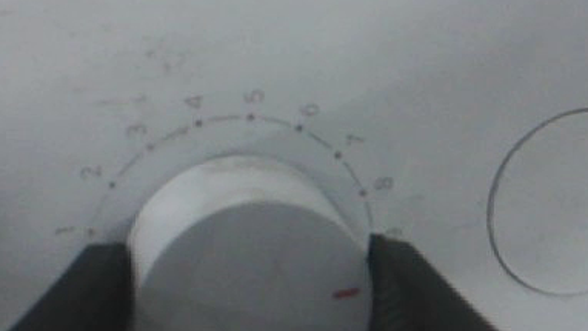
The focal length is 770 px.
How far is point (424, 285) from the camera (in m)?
0.103
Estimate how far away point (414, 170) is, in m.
0.129
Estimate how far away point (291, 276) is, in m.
0.110
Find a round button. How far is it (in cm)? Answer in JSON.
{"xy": [579, 202], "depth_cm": 13.6}
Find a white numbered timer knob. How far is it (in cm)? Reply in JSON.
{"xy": [240, 287], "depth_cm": 10.9}
